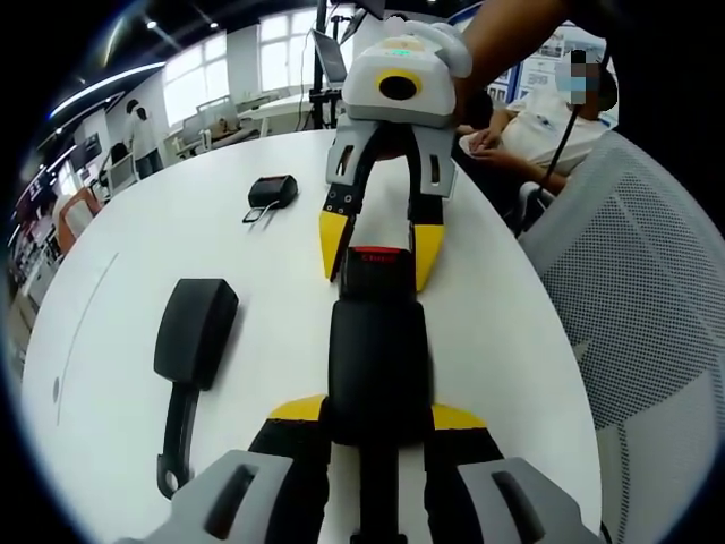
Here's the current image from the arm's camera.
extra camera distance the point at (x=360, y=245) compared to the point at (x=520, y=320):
4 cm
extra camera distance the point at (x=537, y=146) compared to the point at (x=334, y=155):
45 cm
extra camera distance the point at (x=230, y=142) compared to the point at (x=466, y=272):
183 cm
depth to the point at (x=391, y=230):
23 cm
